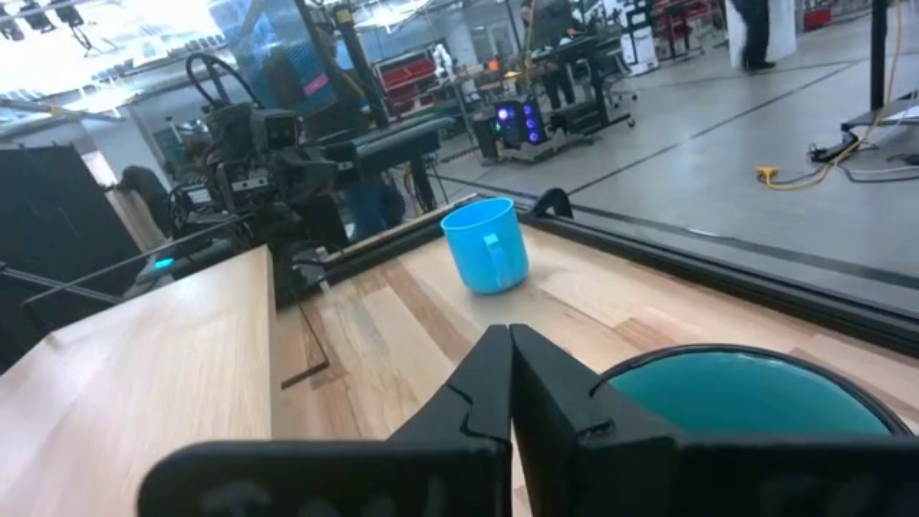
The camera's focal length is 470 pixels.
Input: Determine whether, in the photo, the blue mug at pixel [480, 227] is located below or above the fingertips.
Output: above
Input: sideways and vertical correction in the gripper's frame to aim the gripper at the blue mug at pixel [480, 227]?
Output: 9 millimeters to the right; 83 millimeters down
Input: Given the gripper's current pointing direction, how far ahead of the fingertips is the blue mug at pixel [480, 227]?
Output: 373 millimeters
